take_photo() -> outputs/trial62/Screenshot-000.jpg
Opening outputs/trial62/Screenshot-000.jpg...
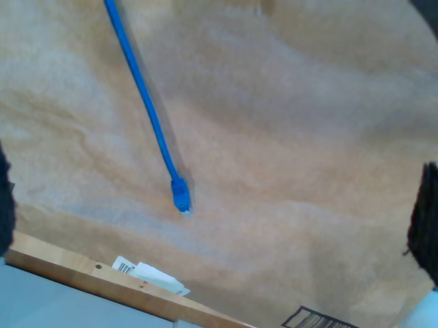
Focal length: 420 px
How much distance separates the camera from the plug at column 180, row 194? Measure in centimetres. 36.1 cm
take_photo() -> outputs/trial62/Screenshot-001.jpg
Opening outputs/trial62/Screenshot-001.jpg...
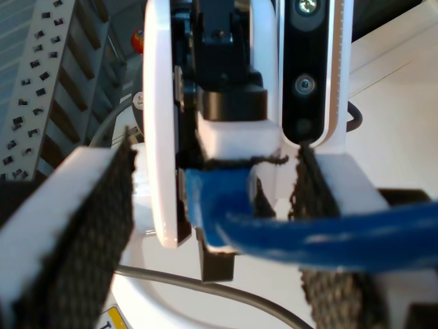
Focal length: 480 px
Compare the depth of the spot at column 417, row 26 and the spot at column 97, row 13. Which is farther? The spot at column 97, row 13
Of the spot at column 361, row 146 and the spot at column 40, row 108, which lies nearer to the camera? The spot at column 361, row 146
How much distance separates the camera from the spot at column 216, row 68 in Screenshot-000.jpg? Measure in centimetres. 30.9 cm
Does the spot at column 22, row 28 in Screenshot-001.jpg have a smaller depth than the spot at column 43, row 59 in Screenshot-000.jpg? No
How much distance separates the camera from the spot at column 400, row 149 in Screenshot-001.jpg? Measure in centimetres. 178.6 cm
